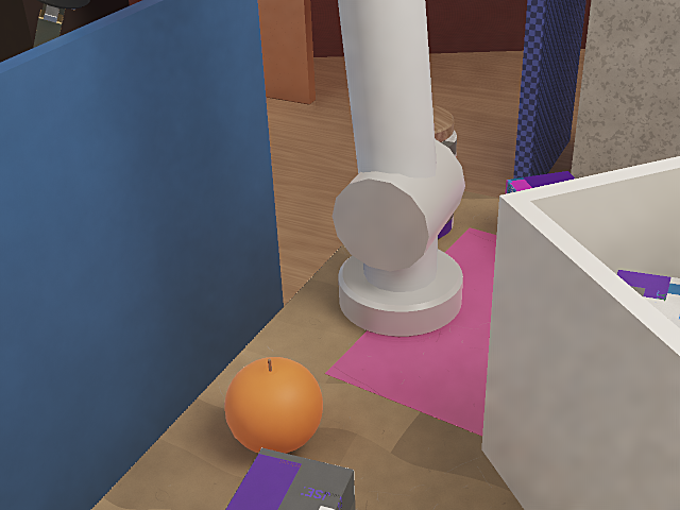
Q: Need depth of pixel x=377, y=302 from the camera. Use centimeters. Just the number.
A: 77.8
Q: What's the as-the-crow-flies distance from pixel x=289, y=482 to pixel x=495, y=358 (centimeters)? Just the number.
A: 17.4
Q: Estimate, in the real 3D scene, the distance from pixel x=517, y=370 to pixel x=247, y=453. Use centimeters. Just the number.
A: 22.5
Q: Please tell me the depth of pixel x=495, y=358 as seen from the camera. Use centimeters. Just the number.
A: 61.1
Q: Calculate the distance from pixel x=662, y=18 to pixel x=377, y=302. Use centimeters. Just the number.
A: 116.6
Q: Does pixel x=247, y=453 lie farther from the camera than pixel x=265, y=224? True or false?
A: False.
